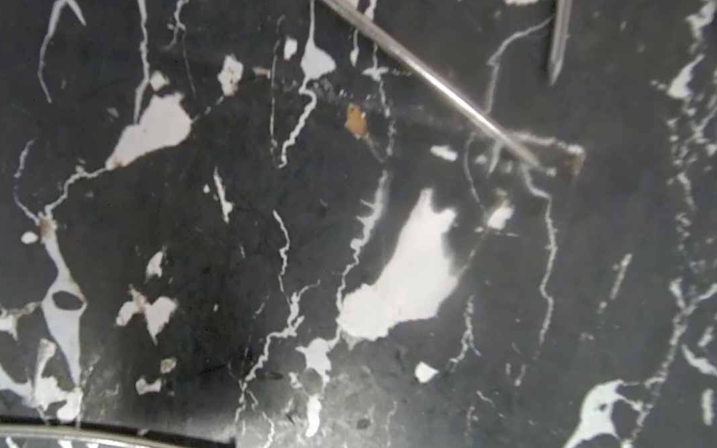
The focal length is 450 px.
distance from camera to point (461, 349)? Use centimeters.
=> The depth is 13.1 cm.
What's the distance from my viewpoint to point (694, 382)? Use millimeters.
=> It's roughly 156 mm from the lens.
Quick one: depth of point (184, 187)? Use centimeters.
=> Roughly 10.2 cm.
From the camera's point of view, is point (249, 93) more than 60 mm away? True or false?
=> True.
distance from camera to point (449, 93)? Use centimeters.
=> 11.8 cm from the camera.
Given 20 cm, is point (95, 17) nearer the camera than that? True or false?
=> True.
